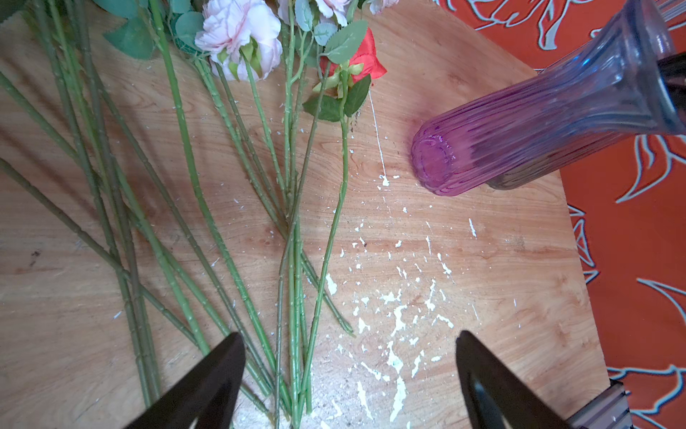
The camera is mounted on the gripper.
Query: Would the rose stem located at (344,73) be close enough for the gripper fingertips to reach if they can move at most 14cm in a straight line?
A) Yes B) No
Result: B
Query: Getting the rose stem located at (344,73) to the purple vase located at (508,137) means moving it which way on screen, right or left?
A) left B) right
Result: B
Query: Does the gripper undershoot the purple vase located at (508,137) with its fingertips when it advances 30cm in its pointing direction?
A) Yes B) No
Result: B
